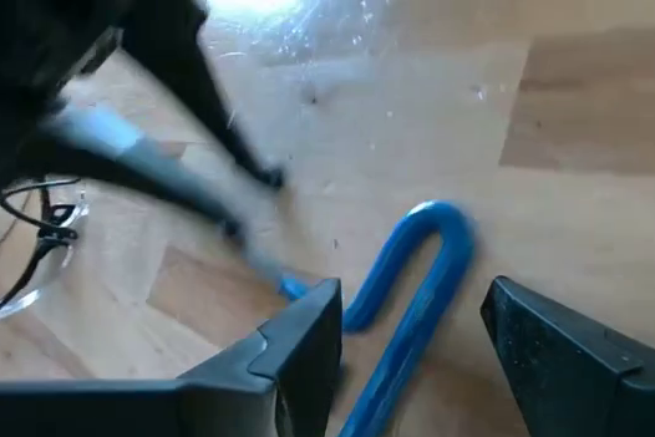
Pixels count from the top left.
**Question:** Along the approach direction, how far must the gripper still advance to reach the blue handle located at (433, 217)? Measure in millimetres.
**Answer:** 32 mm

